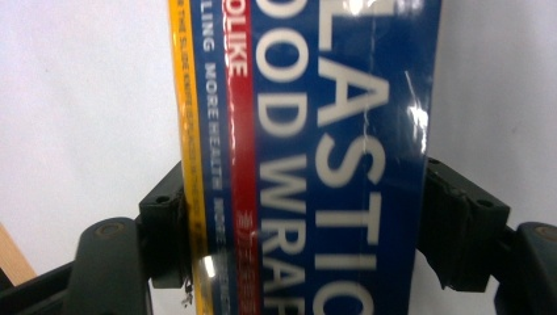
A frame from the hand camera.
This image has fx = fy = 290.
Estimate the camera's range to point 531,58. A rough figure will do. 0.10 m
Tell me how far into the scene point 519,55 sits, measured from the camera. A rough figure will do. 0.10 m
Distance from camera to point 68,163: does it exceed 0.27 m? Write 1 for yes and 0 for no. 0
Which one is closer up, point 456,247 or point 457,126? point 456,247
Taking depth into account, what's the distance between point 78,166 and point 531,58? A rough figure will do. 0.18 m
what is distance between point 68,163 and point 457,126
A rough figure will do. 0.16 m
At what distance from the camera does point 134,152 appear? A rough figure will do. 0.12 m
